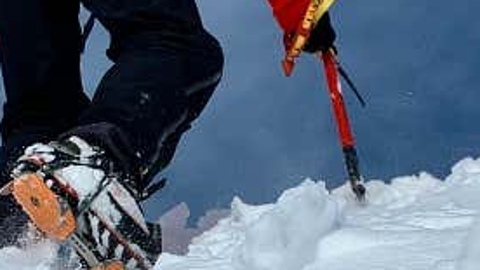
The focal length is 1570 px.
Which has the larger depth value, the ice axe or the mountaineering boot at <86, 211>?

ice axe

